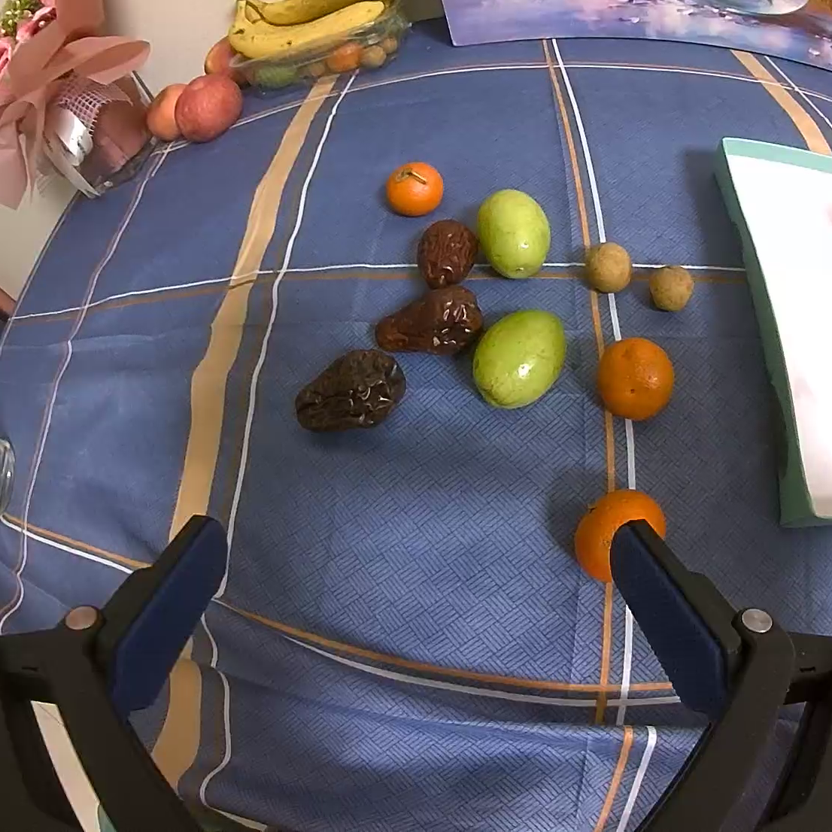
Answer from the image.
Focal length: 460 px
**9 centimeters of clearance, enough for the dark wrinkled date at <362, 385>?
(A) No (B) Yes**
B

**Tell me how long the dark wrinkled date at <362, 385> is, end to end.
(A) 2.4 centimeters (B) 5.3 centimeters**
B

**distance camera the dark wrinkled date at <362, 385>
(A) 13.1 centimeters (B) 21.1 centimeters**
B

